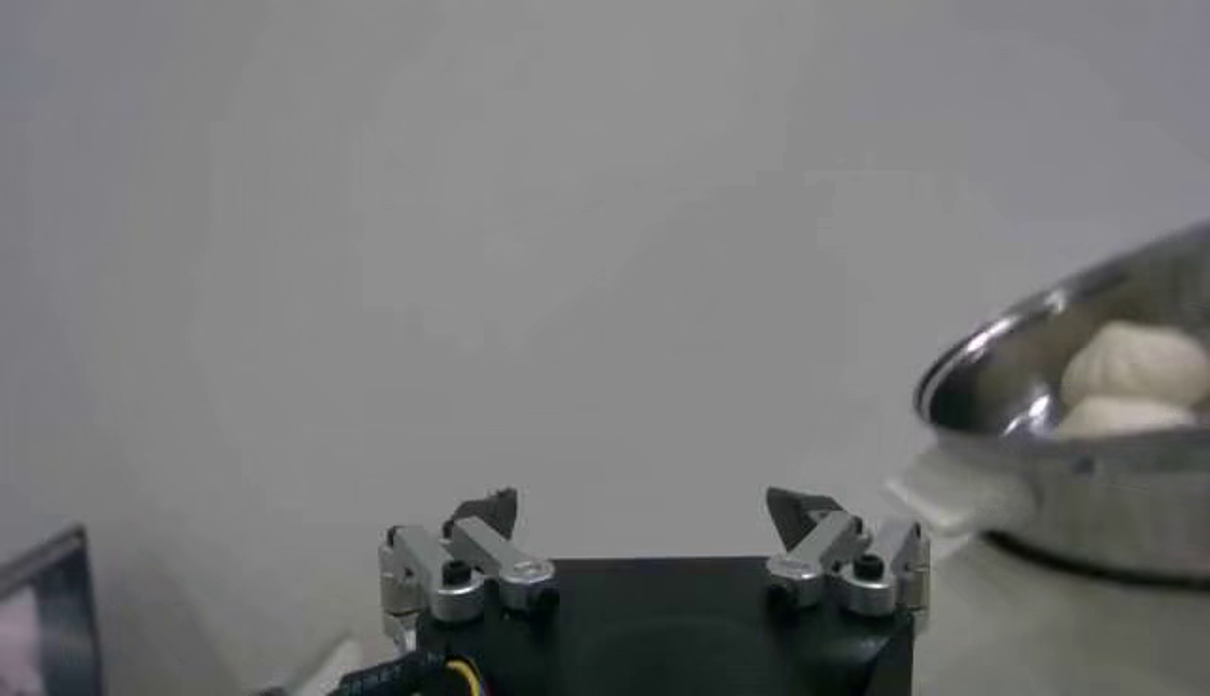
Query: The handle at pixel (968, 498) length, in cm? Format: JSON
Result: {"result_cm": 7.2}
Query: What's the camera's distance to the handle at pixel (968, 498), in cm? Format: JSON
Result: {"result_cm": 31.1}
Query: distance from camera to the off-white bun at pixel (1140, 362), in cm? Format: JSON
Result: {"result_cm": 37.6}
